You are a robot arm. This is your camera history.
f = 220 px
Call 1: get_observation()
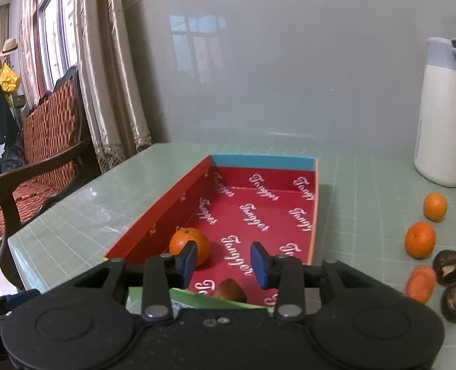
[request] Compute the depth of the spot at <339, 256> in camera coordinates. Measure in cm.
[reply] about 20.8 cm
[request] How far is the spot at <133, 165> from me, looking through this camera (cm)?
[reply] about 53.0 cm
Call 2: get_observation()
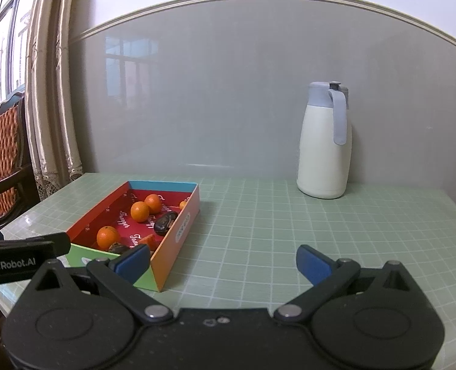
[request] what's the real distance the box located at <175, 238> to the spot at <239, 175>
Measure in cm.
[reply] about 36.4 cm
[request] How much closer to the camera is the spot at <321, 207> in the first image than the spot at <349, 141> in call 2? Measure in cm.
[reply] 16.1 cm
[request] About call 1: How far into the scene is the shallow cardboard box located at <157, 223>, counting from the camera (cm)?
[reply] about 24.1 cm
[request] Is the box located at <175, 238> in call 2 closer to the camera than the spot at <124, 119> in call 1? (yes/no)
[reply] yes
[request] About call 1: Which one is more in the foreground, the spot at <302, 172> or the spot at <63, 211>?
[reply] the spot at <302, 172>
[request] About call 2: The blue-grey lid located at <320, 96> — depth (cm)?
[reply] about 42.4 cm
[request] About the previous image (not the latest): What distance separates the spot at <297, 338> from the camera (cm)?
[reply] about 4.4 cm
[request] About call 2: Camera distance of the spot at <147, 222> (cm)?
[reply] about 41.2 cm
